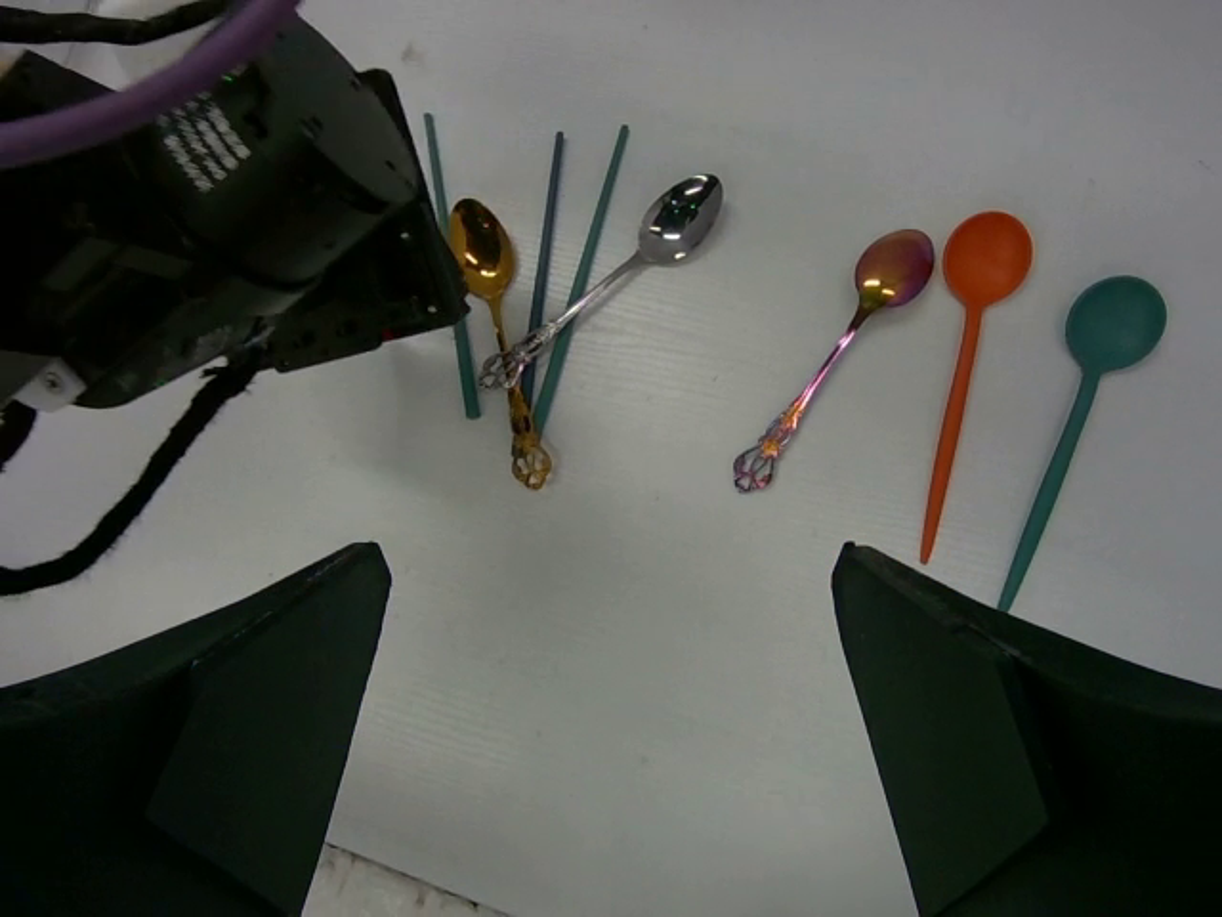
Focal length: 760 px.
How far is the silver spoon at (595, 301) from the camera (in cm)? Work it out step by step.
Physical size ~ 15.4 cm
Edge pixels: (502, 389), (719, 184)
Size in pixels = sqrt((719 - 502)**2 + (389 - 184)**2) = 299 px
Distance from the camera = focal length * physical size / size in pixels = 760 * 15.4 / 299 = 39.1 cm
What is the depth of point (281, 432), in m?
0.424
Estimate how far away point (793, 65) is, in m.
0.410
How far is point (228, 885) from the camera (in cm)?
9.0
